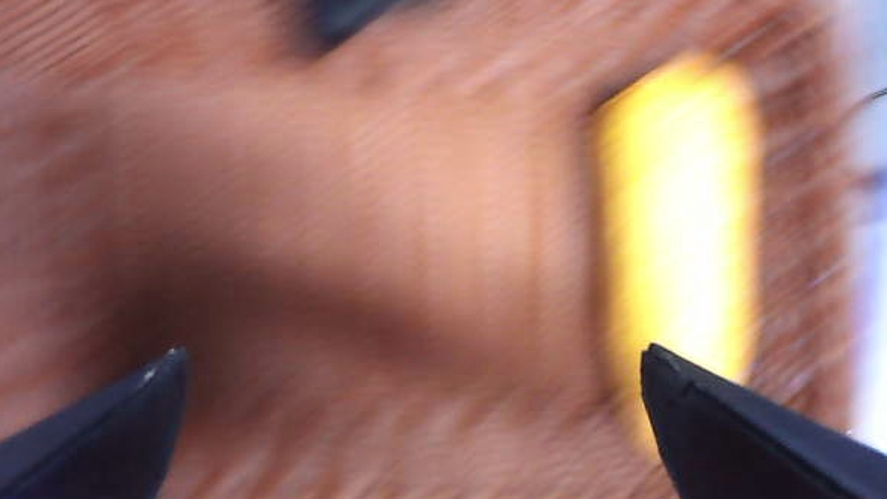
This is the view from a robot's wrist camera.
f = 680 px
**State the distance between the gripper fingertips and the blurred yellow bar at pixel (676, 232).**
About 14.0 cm

